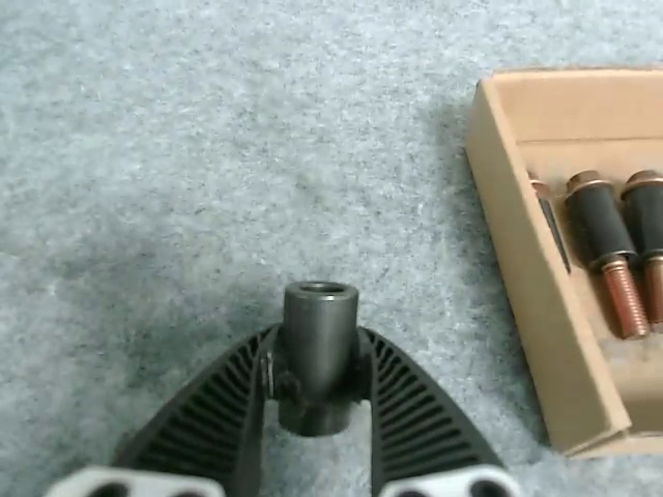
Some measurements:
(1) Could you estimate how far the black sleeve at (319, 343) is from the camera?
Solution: 11.3 centimetres
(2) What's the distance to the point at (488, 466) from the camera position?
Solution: 7.7 centimetres
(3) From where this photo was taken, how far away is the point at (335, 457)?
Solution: 15.4 centimetres
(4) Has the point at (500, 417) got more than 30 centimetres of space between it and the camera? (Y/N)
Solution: N
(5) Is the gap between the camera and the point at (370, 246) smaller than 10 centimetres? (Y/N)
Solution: N
